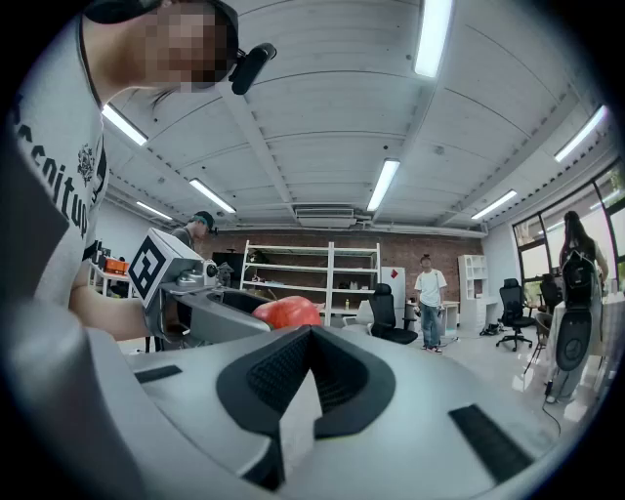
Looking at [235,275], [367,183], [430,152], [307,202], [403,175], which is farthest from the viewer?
[235,275]

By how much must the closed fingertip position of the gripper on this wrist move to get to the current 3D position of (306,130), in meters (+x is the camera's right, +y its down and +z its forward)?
(-0.087, -1.440, 1.327)

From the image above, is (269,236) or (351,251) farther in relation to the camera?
(269,236)

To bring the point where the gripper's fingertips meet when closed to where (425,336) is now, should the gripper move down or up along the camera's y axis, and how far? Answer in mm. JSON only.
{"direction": "down", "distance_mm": 1357}

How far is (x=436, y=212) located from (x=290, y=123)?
346.2cm

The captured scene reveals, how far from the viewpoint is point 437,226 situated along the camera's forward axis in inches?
122.30

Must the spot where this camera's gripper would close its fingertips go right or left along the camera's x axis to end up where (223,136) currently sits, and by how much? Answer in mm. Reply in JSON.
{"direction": "left", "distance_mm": 1151}

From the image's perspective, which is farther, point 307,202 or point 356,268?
point 356,268

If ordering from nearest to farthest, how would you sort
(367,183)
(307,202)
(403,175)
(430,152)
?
(430,152) → (403,175) → (367,183) → (307,202)

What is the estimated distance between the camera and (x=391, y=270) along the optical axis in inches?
105.10

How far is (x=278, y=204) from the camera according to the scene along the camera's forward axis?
8.643 ft

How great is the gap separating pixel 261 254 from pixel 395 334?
2.87 m

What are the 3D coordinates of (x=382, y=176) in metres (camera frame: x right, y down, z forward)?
(0.851, -0.923, 1.639)

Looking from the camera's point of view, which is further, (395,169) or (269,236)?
(269,236)

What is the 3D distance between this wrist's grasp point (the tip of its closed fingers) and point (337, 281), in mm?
3225

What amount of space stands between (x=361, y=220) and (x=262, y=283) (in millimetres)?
2523

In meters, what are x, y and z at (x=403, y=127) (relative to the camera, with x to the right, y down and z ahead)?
(0.999, -1.370, 1.210)

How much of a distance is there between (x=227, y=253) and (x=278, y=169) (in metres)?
2.39

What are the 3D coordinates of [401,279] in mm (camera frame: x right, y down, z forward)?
(1709, 584, 2605)

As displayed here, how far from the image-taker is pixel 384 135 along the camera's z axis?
4.478 ft

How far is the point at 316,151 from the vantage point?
5.729 ft

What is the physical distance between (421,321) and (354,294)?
1.45m

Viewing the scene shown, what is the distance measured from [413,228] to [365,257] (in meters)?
1.30

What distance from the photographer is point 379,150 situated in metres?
1.61

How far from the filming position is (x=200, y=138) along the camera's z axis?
1.37 meters

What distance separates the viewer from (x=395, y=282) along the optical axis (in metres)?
2.60

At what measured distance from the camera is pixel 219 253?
332.5cm
